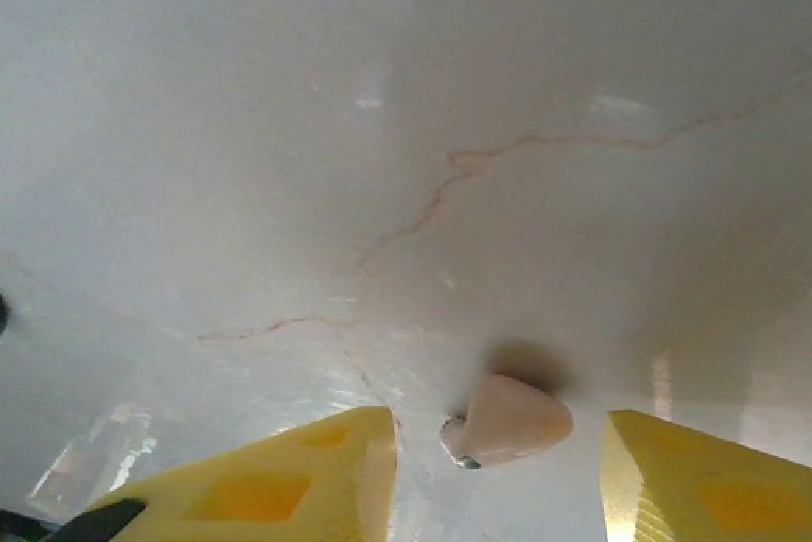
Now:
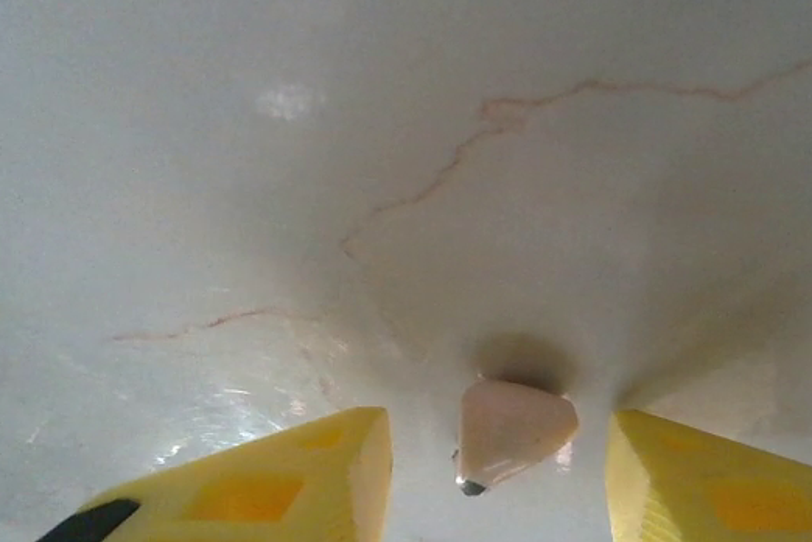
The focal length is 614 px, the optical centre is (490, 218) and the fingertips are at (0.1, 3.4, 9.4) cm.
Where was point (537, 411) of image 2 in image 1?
[532, 404]
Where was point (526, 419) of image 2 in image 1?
[526, 412]
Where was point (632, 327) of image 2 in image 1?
[614, 332]
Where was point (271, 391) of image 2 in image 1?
[324, 385]
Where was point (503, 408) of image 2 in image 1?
[505, 402]
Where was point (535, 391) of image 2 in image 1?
[533, 387]
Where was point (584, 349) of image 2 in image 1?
[575, 350]
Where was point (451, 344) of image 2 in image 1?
[461, 347]
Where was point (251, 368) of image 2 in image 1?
[306, 365]
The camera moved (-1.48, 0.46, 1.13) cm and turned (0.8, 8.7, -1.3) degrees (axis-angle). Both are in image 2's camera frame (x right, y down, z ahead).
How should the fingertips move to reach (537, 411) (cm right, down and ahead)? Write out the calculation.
In image 1: (532, 404)
Lens distortion: small
With the camera's turn undone = (532, 404) rotated by (-0.8, -8.7, 1.3) degrees = (434, 414)
Disparity in x = 434 - 537 = -103 px
Pixels from centre = 434 - 490 = -56 px
Depth = (focal length * move right - pixels from centre * move ahead) / disparity = (614 * (-1.48) - (-56) * 1.13) / (-103) = (-908.72 - (-63.28)) / (-103) = -845.44 / (-103) = 8.2 cm
Right of the camera = (x - centre x) * depth / focal length = (537 - 490) * 8.2 / 614 = 0.6 cm
Down from the camera = (y - centre y) * depth / focal length = (411 - 218) * 8.2 / 614 = 2.6 cm
From the fingertips = (right, down, depth) - fingertips = (0.6, 2.6, 8.2) - (0.1, 3.4, 9.4) = (0.5, -0.8, -1.2) cm
Between the fingers? maybe
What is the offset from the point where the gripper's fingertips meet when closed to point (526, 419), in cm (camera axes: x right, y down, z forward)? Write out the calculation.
In image 1: (526, 412)
Lens distortion: small
With the camera's turn undone = (526, 412) rotated by (-0.8, -8.7, 1.3) degrees = (428, 422)
Disparity in x = 428 - 526 = -98 px
Pixels from centre = 428 - 490 = -62 px
Depth = (focal length * move right - pixels from centre * move ahead) / disparity = (614 * (-1.48) - (-62) * 1.13) / (-98) = (-908.72 - (-70.06)) / (-98) = -838.66 / (-98) = 8.6 cm
Right of the camera = (x - centre x) * depth / focal length = (526 - 490) * 8.6 / 614 = 0.5 cm
Down from the camera = (y - centre y) * depth / focal length = (419 - 218) * 8.6 / 614 = 2.8 cm
From the fingertips = (right, down, depth) - fingertips = (0.5, 2.8, 8.6) - (0.1, 3.4, 9.4) = (0.4, -0.6, -0.8) cm
Between the fingers? yes
